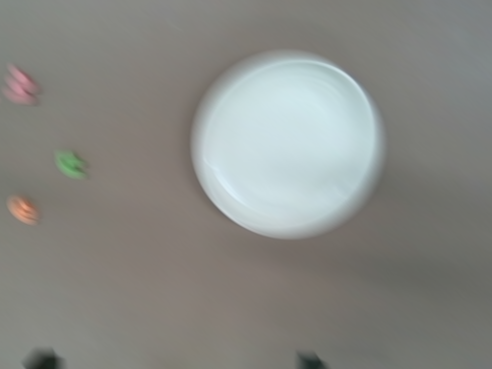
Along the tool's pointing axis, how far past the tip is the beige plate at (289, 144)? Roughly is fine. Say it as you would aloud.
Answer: thirty-one centimetres
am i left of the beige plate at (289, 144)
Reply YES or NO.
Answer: YES
